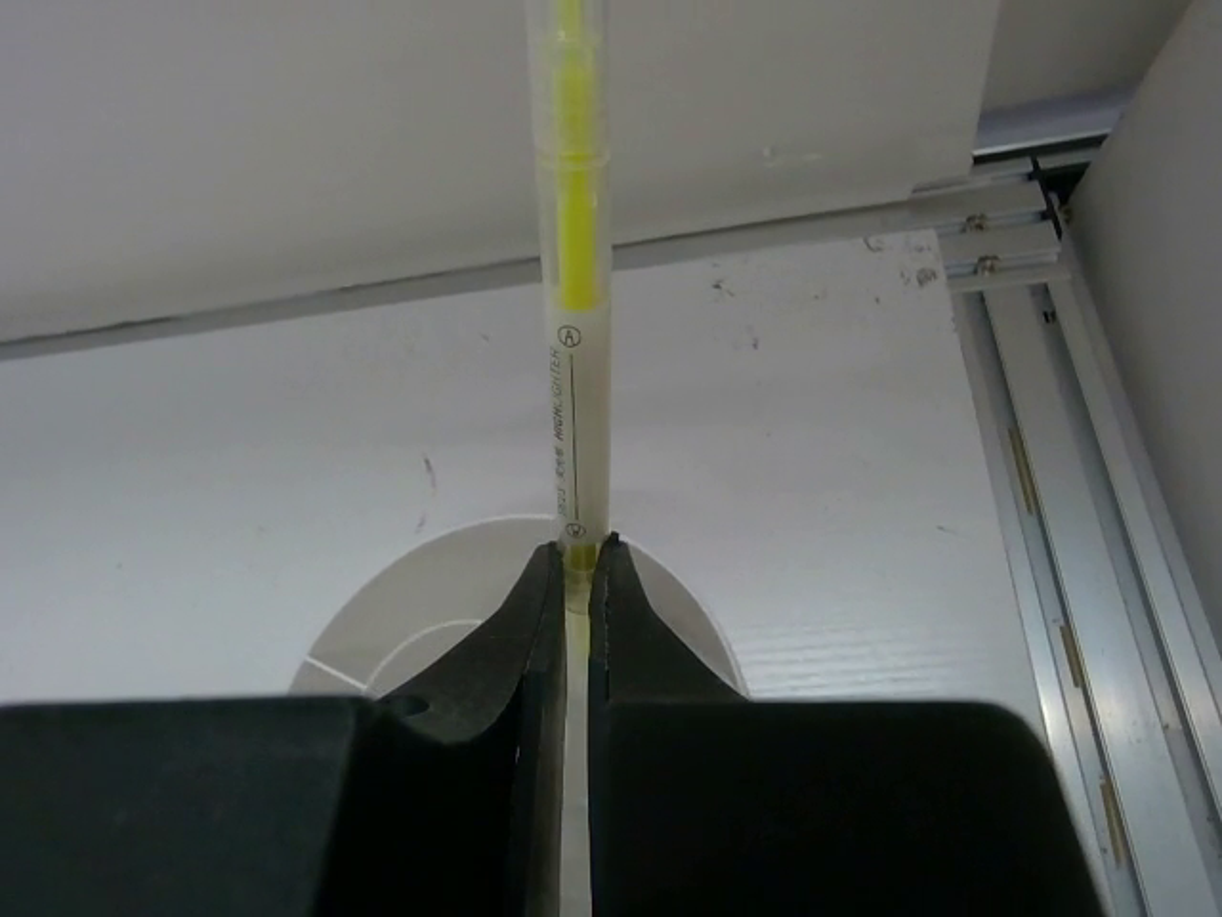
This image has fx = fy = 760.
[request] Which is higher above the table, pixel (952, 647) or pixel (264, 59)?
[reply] It's pixel (264, 59).
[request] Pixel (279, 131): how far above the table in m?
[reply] It's 0.105 m up.
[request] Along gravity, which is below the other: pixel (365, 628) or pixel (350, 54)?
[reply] It's pixel (365, 628).
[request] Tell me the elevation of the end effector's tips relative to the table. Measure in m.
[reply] I'd estimate 0.169 m.
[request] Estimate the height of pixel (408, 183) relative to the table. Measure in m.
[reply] It's 0.059 m up.
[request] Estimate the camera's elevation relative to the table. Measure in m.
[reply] The camera is at 0.302 m.
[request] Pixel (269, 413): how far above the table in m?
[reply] It's 0.000 m up.
